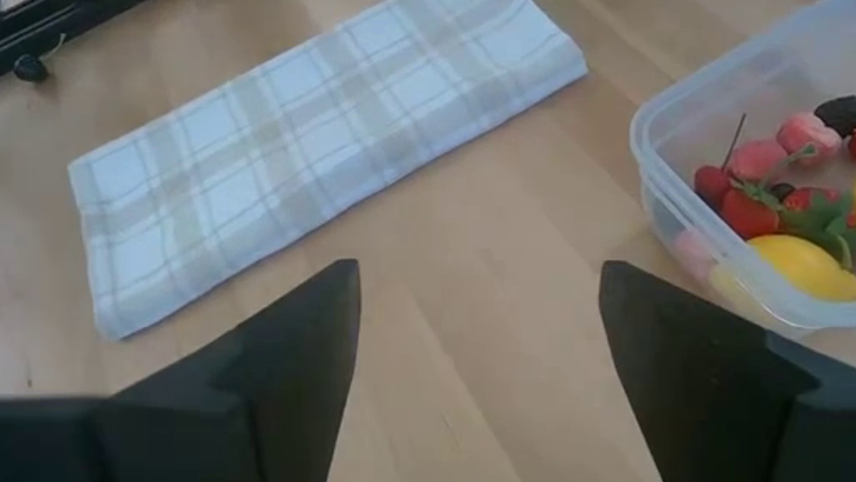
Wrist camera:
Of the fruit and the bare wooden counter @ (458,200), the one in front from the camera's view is the fruit.
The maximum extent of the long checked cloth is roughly 36 centimeters.
